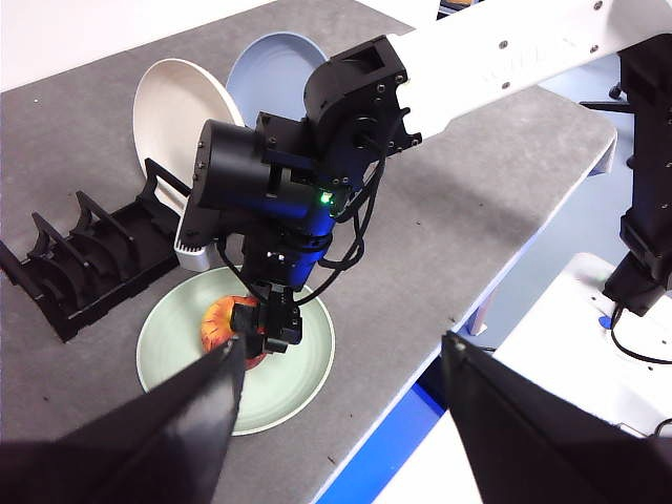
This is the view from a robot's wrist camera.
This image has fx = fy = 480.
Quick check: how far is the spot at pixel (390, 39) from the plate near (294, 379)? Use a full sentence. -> Measured point to point, the spot at pixel (390, 39) and the plate near (294, 379) are 34.2 cm apart.
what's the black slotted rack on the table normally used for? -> it's for holding plates or dishes upright, usually while they dry.
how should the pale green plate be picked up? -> grip it by the rim and keep it level
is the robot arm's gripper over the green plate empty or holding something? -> holding a piece of fruit
